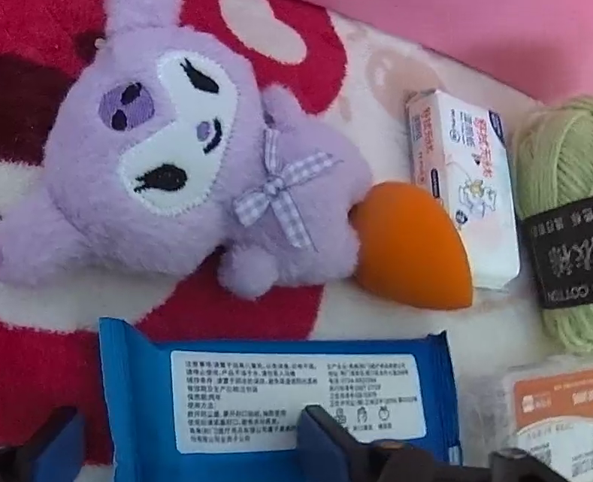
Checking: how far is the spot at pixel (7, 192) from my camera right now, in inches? 6.0 inches.
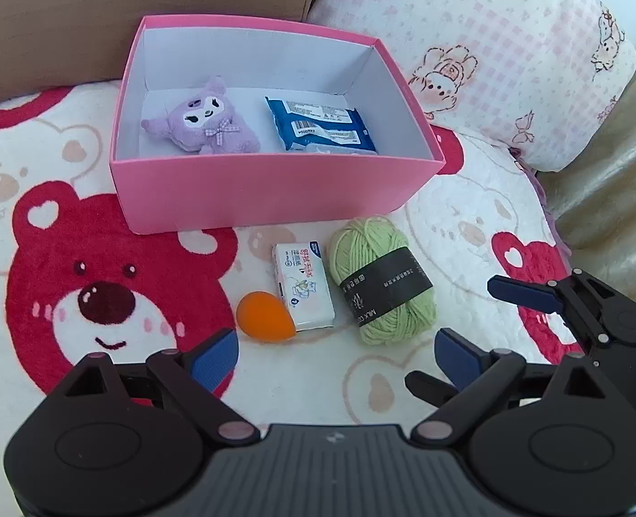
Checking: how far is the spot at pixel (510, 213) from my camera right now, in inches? 18.4 inches.
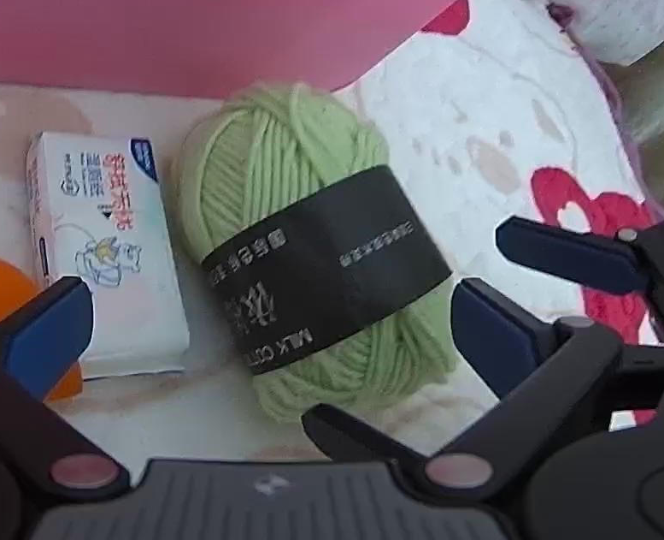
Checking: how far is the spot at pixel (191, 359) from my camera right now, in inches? 8.6 inches.
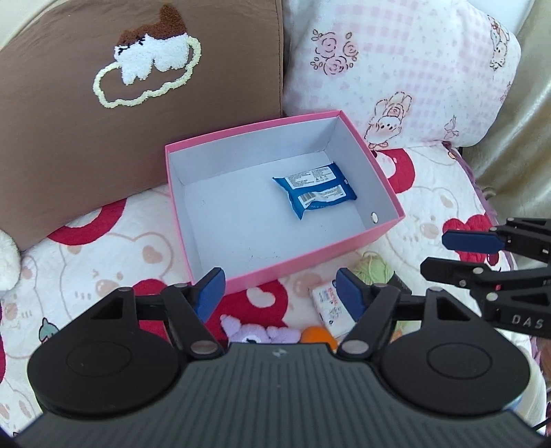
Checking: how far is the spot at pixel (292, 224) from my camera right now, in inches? 16.2 inches.
